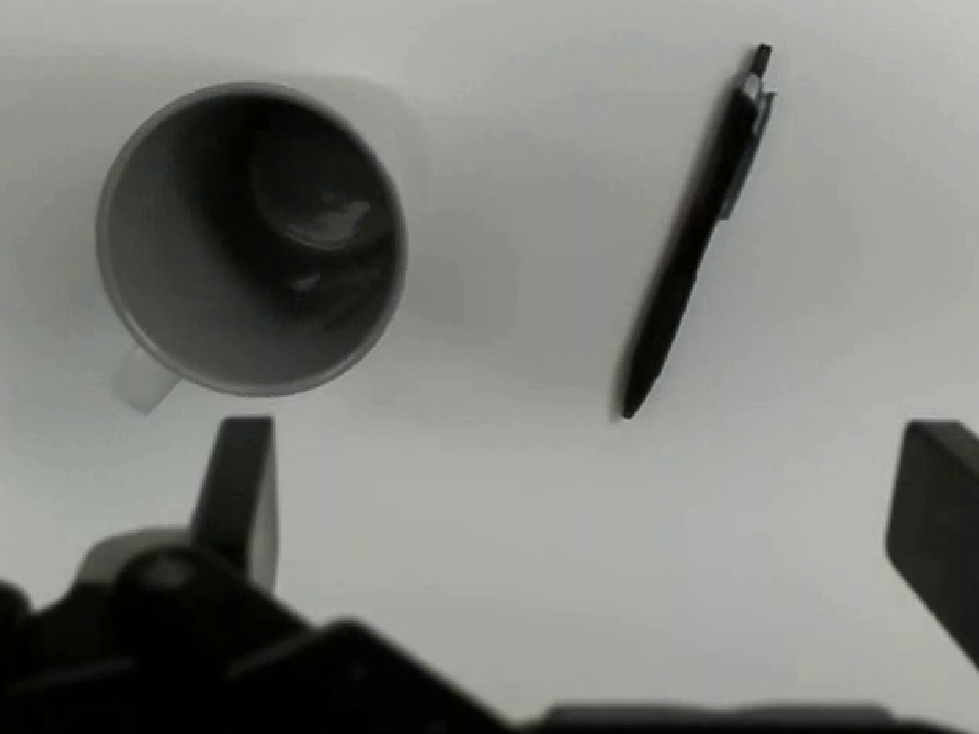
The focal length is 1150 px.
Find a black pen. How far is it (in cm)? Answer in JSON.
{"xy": [736, 143], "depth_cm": 40.0}
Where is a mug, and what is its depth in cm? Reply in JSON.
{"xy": [254, 237], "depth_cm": 42.0}
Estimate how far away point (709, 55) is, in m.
0.397
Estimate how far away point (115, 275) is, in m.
0.314
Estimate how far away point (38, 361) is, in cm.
46.1
